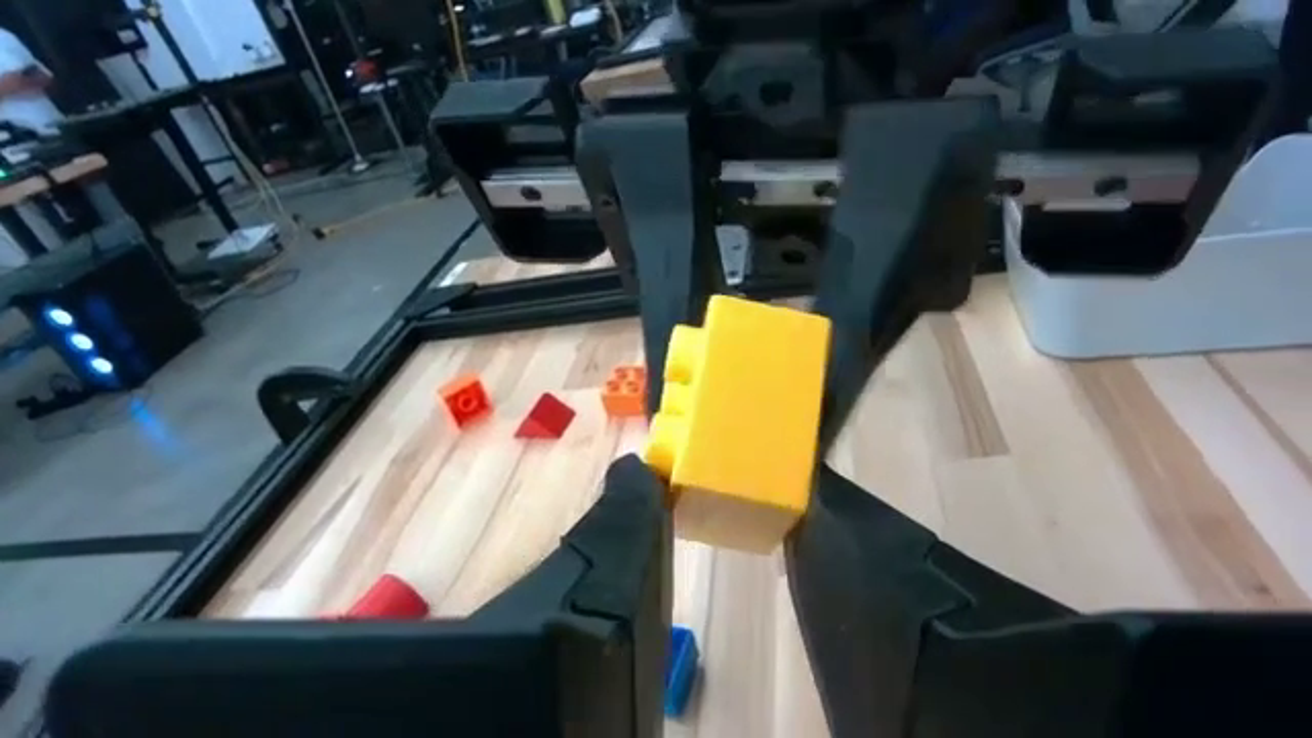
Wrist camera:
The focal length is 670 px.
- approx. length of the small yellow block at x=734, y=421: 3.8 centimeters
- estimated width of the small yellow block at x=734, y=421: 2.4 centimeters
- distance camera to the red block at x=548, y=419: 49.0 centimeters
